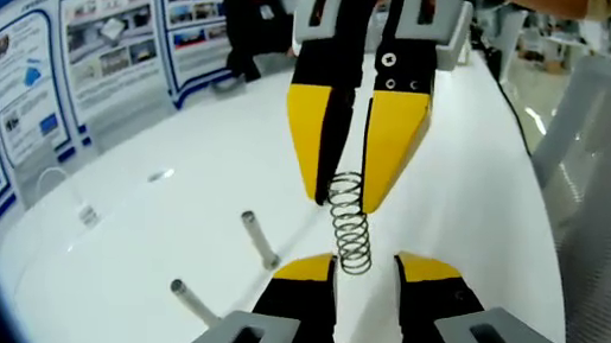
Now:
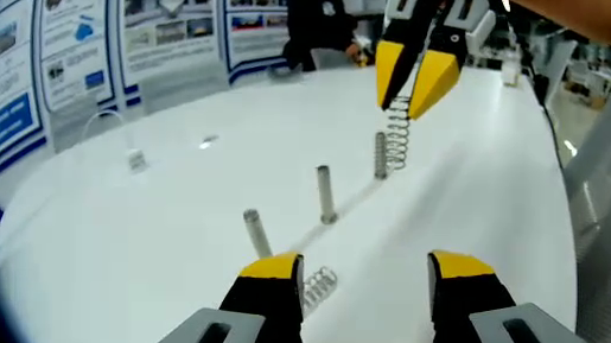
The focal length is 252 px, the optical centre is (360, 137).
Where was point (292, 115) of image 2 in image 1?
[233, 136]
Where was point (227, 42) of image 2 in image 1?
[171, 62]
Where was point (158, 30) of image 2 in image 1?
[102, 61]
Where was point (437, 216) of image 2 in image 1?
[391, 242]
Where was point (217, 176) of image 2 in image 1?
[161, 222]
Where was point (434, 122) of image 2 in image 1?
hidden
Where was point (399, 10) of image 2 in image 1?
moved
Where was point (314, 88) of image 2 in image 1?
[258, 99]
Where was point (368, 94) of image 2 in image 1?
hidden
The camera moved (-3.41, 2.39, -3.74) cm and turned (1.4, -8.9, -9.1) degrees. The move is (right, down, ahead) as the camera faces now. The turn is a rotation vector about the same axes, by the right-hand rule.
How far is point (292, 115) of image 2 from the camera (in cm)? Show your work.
Same point in image 1: (233, 136)
Lens distortion: too large to triangulate
Estimated depth ≈ 57.9 cm
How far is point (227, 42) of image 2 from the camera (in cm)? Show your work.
Same point in image 1: (171, 62)
Lens distortion: too large to triangulate
Estimated depth ≈ 191.6 cm
